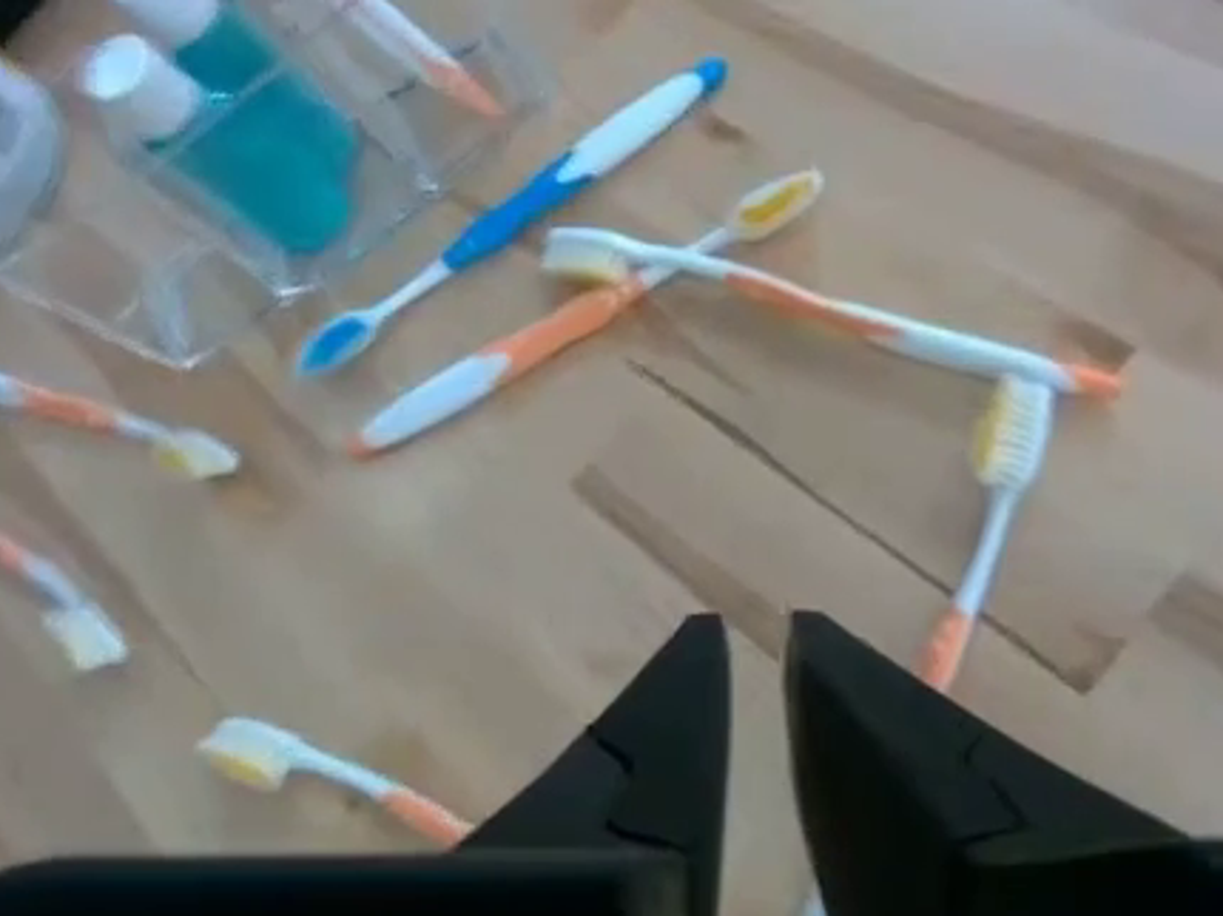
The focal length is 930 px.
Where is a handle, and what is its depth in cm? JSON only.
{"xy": [641, 123], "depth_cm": 31.7}
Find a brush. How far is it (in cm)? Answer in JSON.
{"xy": [775, 203], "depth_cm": 28.7}
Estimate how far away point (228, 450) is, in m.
0.330
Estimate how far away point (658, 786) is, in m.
0.067
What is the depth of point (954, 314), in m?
0.273
